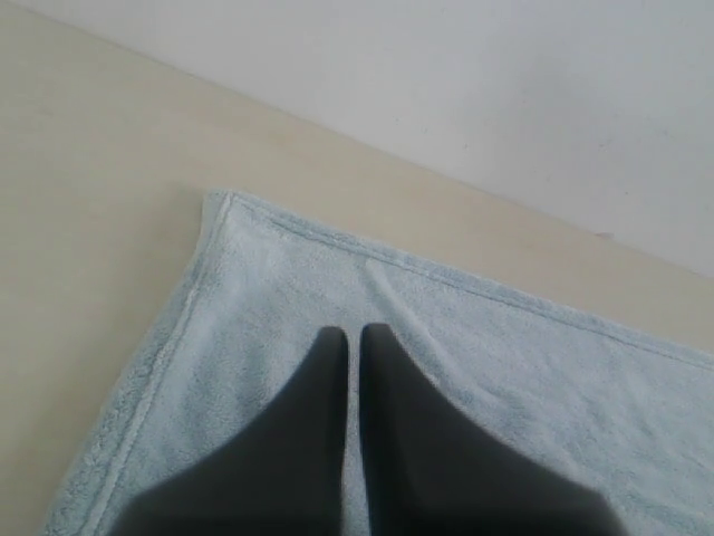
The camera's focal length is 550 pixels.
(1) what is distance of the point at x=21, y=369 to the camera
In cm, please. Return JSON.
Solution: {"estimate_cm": 28.3}
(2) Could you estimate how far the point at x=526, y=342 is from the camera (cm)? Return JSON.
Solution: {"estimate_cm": 43.5}
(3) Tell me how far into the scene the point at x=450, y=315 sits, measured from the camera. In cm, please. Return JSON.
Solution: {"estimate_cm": 43.0}
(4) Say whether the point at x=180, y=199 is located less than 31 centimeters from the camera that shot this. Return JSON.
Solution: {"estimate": false}
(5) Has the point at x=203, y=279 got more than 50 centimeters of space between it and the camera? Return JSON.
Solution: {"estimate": false}
